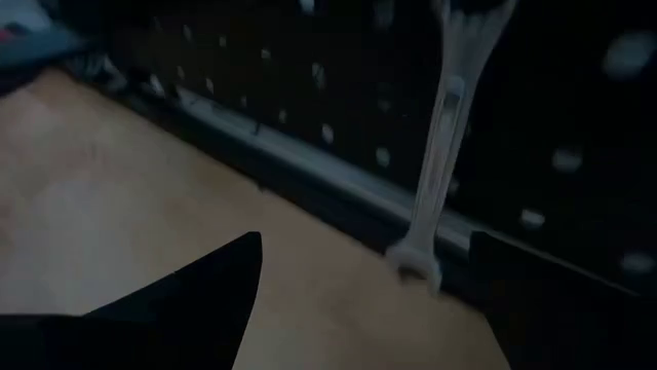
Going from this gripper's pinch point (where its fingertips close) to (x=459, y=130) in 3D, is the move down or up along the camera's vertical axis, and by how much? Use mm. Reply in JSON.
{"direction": "up", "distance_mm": 37}

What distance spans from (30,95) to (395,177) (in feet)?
1.39

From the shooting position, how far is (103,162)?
0.27 metres

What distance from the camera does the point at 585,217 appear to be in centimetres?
10.9

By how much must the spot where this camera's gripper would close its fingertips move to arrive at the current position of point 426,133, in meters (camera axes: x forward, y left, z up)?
(0.020, -0.026, 0.039)

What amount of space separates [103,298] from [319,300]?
130 millimetres

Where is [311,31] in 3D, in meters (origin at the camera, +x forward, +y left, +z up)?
(0.131, 0.008, 0.061)

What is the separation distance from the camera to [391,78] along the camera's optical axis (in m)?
0.12

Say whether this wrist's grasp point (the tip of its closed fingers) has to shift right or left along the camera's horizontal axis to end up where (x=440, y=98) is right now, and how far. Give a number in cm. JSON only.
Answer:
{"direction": "right", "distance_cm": 2.4}

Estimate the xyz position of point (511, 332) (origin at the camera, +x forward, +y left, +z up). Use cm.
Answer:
(8.2, -4.5, -3.6)

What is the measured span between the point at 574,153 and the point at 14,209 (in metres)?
0.35

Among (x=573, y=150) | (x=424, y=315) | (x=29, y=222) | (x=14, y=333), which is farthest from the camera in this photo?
(x=29, y=222)

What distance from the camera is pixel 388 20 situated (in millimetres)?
107

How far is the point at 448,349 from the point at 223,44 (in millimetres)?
189

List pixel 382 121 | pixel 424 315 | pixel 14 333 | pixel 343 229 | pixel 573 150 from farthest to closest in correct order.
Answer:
pixel 343 229 → pixel 424 315 → pixel 382 121 → pixel 573 150 → pixel 14 333

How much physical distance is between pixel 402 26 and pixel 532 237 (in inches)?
3.65

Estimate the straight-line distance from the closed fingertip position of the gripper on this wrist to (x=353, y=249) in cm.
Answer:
8.4

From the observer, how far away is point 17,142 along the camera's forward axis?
30.8 cm

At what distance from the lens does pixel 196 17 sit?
174mm

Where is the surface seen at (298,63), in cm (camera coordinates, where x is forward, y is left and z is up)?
(14.9, 1.5, 5.5)

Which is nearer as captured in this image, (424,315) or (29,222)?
(424,315)

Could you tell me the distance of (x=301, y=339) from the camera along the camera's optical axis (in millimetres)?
165

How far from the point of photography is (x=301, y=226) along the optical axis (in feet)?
0.68

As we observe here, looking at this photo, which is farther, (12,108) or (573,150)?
(12,108)

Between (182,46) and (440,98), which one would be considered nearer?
(440,98)

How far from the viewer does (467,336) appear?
0.15 metres

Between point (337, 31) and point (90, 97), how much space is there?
1.096ft
